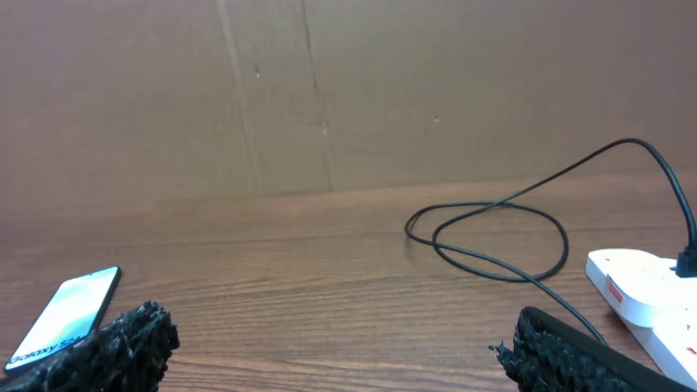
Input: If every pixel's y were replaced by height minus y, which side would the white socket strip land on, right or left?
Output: right
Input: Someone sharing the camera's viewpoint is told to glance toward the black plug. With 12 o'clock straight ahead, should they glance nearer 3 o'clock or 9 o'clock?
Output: 3 o'clock
